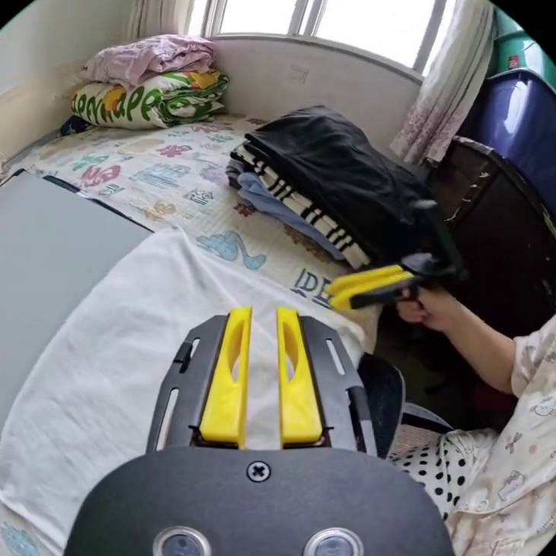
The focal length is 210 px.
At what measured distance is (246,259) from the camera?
43.4 centimetres

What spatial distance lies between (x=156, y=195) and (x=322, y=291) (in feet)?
1.660

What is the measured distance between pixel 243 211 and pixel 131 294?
34.1cm

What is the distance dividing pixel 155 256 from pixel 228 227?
0.609 ft

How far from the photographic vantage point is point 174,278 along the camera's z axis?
0.345 metres

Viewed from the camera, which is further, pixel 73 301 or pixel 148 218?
pixel 148 218

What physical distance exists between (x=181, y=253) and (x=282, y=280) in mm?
203

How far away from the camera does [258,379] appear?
0.278 meters

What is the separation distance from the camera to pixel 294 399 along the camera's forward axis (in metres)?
0.067

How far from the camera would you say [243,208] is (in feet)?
1.767

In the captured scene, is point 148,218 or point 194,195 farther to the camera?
point 194,195

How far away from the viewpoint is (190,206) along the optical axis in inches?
19.83

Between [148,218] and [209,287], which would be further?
[148,218]

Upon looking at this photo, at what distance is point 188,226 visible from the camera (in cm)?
45.7

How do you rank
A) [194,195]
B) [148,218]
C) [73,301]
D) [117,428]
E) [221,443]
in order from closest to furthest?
[221,443] < [117,428] < [73,301] < [148,218] < [194,195]

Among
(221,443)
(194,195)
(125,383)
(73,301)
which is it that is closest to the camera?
(221,443)

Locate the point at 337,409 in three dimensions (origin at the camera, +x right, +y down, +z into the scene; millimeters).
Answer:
(21, 44, 63)

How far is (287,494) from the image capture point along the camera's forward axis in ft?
0.112

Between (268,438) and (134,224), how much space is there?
484mm

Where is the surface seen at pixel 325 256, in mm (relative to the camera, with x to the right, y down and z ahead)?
(112, -53, 501)

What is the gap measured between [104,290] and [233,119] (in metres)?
1.368

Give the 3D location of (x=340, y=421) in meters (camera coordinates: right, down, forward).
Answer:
(0.022, 0.046, 0.058)

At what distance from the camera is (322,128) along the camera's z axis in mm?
464
